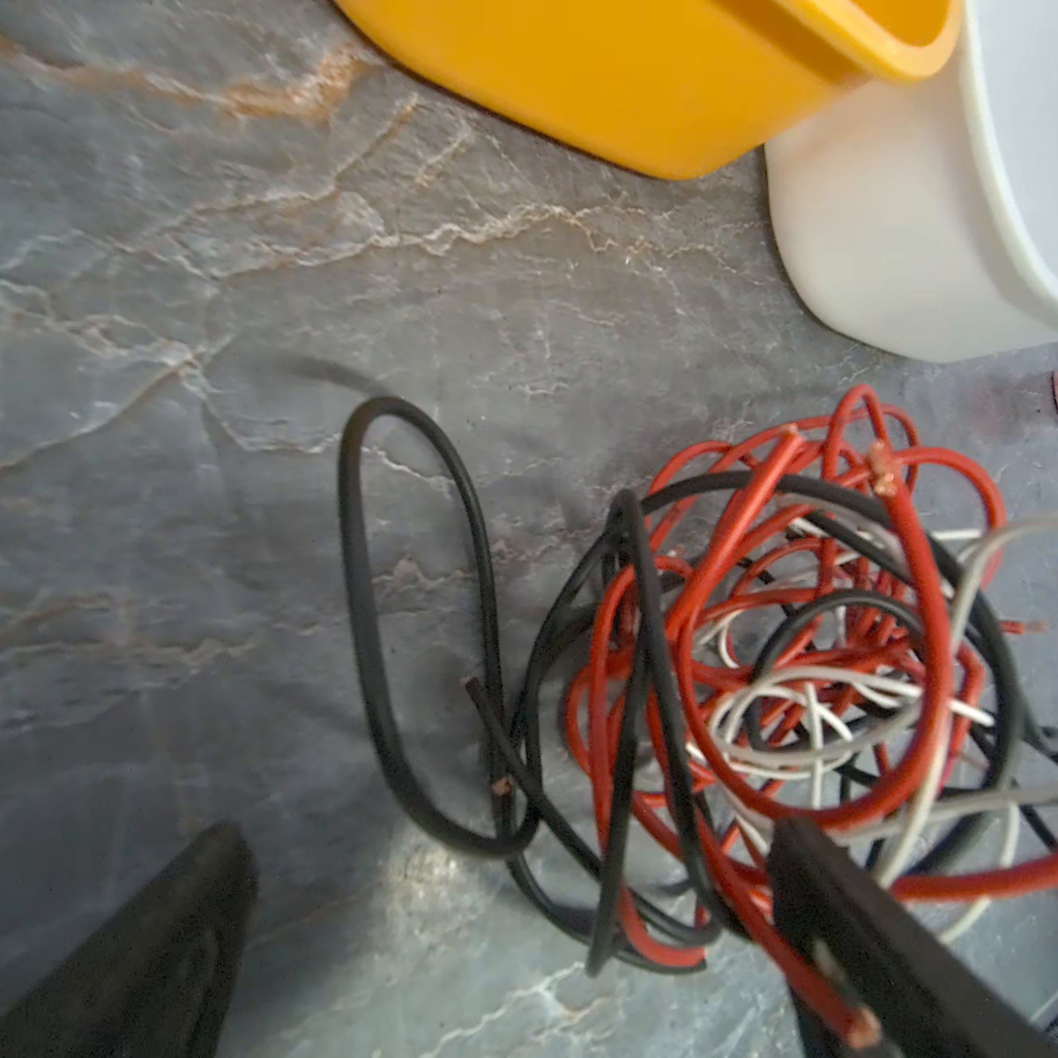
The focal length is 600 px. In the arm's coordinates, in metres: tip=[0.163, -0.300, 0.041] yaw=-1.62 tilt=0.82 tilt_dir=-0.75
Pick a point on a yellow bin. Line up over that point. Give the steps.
Yellow bin: pixel (659, 82)
Going straight down, the gripper lands at: (415, 817)
Error right in the picture ≈ 0.037 m
Error up in the picture ≈ 0.140 m
Picture right, in the arm's axes = (cos(yaw), sin(yaw)) = (cos(-1.62), sin(-1.62)) = (-0.049, -0.999)
Picture up, in the arm's axes = (-sin(yaw), cos(yaw)) = (0.999, -0.049)
Move = error right * picture right + error up * picture up = 0.037 * (-0.049, -0.999) + 0.140 * (0.999, -0.049) = (0.138, -0.044) m
Target = tip + move = (0.163, -0.300) + (0.138, -0.044) = (0.301, -0.344) m
Length of the move = sqrt(0.138^2 + (-0.044)^2) = 0.145 m
Lined up already (within 0.02 m)? 0.145 >= 0.02, so no
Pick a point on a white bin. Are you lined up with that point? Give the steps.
White bin: pixel (953, 207)
Going straight down, the gripper lands at: (415, 817)
Error right in the picture ≈ 0.128 m
Error up in the picture ≈ 0.134 m
Picture right, in the arm's axes = (cos(yaw), sin(yaw)) = (cos(-1.62), sin(-1.62)) = (-0.049, -0.999)
Picture up, in the arm's axes = (-sin(yaw), cos(yaw)) = (0.999, -0.049)
Move = error right * picture right + error up * picture up = 0.128 * (-0.049, -0.999) + 0.134 * (0.999, -0.049) = (0.128, -0.134) m
Target = tip + move = (0.163, -0.300) + (0.128, -0.134) = (0.291, -0.434) m
Length of the move = sqrt(0.128^2 + (-0.134)^2) = 0.185 m
Lined up (within 0.02 m)? 0.185 >= 0.02, so no
